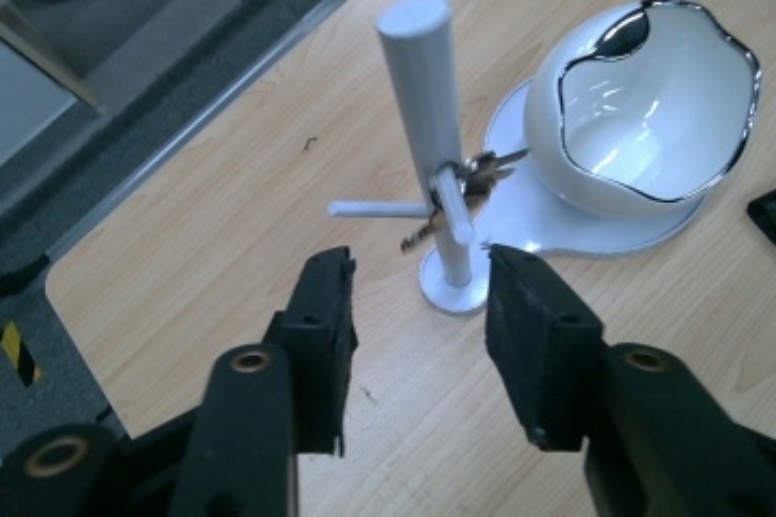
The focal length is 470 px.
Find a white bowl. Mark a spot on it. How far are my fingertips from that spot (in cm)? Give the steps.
Where the fingertips would meet: at (413, 289), depth ≈ 11.4 cm
White bowl: at (641, 110), depth ≈ 35.0 cm
Forward = object depth - fingertip depth = 35.0 - 11.4 = 23.6 cm
Right of the fingertips ≈ 19.2 cm
Down from the fingertips ≈ -11.9 cm
Distance = sqrt(forward^2 + right^2 + down^2) = sqrt(23.6^2 + 19.2^2 + (-11.9)^2) = 32.7 cm
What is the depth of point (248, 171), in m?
0.438
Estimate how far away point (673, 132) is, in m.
0.338
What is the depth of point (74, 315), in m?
0.430
